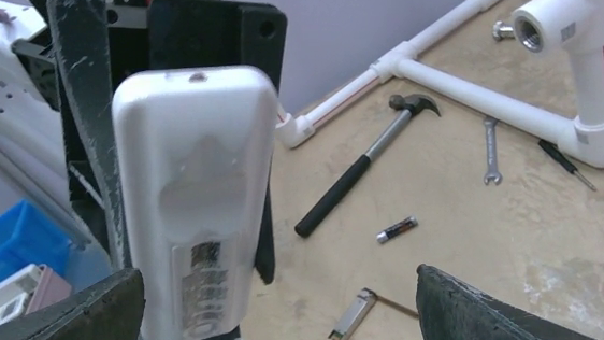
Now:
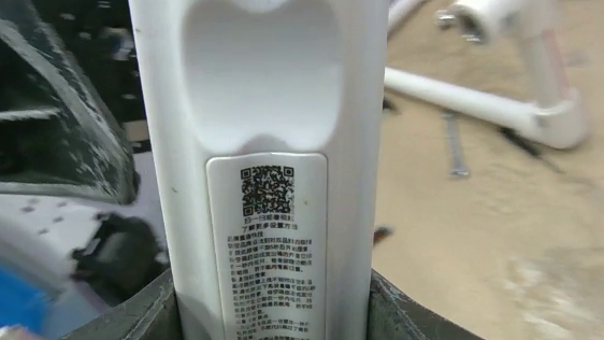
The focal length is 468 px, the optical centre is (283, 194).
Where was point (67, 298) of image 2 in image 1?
[91, 249]
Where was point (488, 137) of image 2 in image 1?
[527, 147]
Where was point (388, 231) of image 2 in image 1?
[414, 224]
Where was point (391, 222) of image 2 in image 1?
[419, 216]
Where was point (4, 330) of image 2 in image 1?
[32, 267]
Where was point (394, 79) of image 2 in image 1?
[440, 81]
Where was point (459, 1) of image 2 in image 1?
[521, 8]
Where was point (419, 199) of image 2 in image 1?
[450, 198]
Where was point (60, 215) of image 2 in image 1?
hidden
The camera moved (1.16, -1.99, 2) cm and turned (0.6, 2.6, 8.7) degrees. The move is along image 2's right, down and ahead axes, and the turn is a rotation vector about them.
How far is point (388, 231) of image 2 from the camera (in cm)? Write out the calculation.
In image 1: (414, 224)
Lens distortion: small
With the camera's turn undone = (414, 224) rotated by (-0.6, -2.6, -8.7) degrees = (395, 210)
Disparity in y = 210 - 231 = -21 px
Pixels from centre = 210 - 194 = 16 px
Depth = (focal length · move down - pixels from centre · move ahead) / disparity = (468 · (-1.99) - 16 · 2) / (-21) = (-931.32 - 32) / (-21) = -963.32 / (-21) = 45.9 cm
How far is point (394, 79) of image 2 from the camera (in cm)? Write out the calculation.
In image 1: (440, 81)
Lens distortion: small
With the camera's turn undone = (440, 81) rotated by (-0.6, -2.6, -8.7) degrees = (398, 67)
Disparity in y = 67 - 79 = -12 px
Pixels from centre = 67 - 194 = -127 px
Depth = (focal length · move down - pixels from centre · move ahead) / disparity = (468 · (-1.99) - (-127) · 2) / (-12) = (-931.32 - (-254)) / (-12) = -677.32 / (-12) = 56.4 cm
